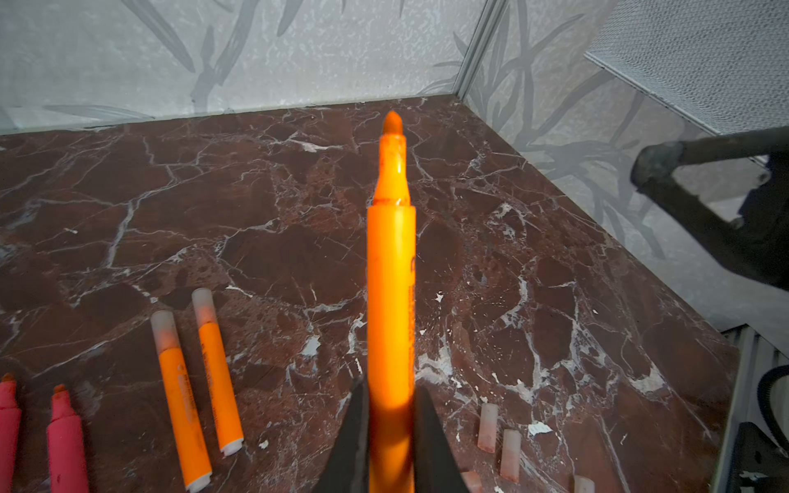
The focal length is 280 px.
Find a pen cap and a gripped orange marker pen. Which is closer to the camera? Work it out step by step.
Pen cap: pixel (162, 322), depth ≈ 23.7 cm
Gripped orange marker pen: pixel (190, 444), depth ≈ 19.7 cm
Comparison: 19.7 < 23.7
Answer: gripped orange marker pen
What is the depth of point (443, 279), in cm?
35.7
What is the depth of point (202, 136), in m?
0.386
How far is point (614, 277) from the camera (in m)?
0.455
